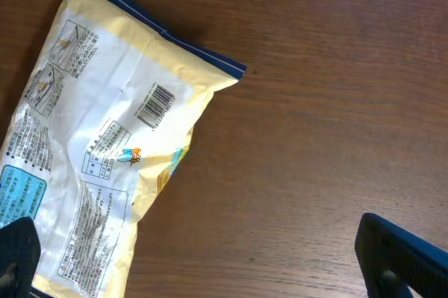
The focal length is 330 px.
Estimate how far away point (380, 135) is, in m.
0.241
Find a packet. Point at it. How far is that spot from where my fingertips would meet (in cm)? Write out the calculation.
Where the fingertips would meet: pixel (197, 233), depth ≈ 9.5 cm
Packet: pixel (124, 82), depth ≈ 20.6 cm
Forward = object depth - fingertip depth = 20.6 - 9.5 = 11.1 cm
Right of the fingertips ≈ -4.7 cm
Down from the fingertips ≈ -5.7 cm
Straight-line distance = √(forward² + right² + down²) = √(11.1² + (-4.7)² + (-5.7)²) = 13.3 cm
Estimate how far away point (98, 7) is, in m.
0.215
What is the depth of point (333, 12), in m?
0.227
